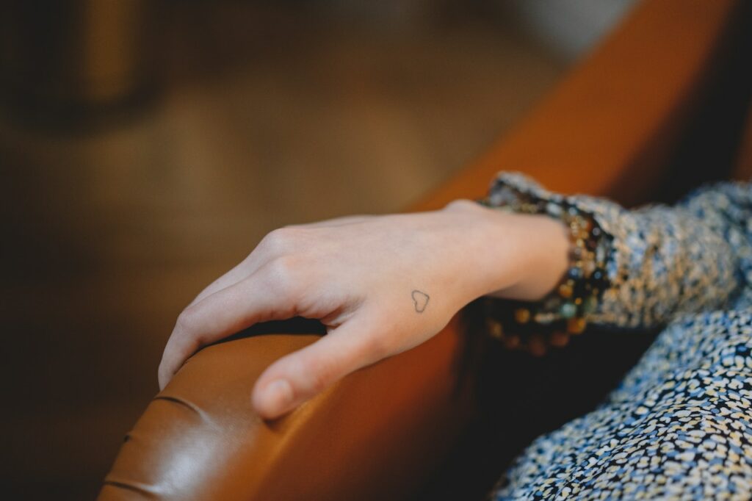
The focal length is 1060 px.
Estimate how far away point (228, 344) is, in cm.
43.1
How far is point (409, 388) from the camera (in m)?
0.46
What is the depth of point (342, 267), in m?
0.43
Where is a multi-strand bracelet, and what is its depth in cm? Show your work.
Position in the image: (566, 292)
Endpoints: (533, 353), (572, 205)
Apparent span = sqrt((572 - 533)^2 + (353 - 205)^2) = 153 px
Physical span ≈ 7.5 cm
Depth = focal length * physical span / apparent span = 1060 * 7.5 / 153 = 52.0 cm
